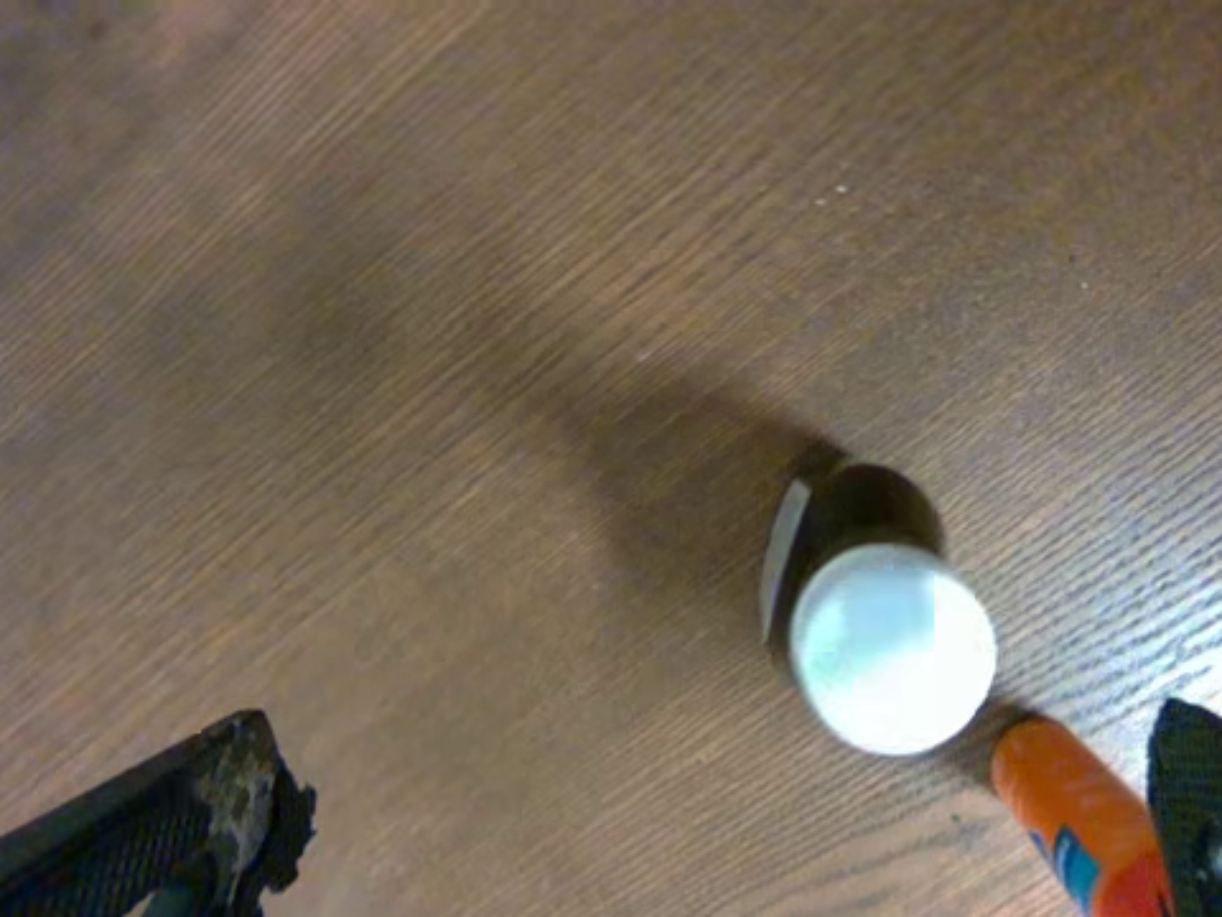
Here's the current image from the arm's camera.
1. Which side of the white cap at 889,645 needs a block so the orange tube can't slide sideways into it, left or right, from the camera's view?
Right
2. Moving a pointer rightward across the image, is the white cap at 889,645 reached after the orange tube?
No
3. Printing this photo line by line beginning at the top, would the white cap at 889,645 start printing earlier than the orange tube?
Yes
